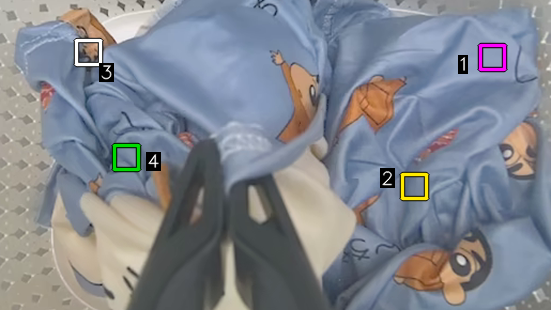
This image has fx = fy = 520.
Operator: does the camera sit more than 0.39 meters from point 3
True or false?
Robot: False
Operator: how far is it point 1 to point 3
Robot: About 0.173 meters
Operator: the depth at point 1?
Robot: About 0.234 meters
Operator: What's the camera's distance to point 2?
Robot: About 0.235 meters
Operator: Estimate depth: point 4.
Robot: About 0.191 meters
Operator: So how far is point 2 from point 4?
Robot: About 0.122 meters
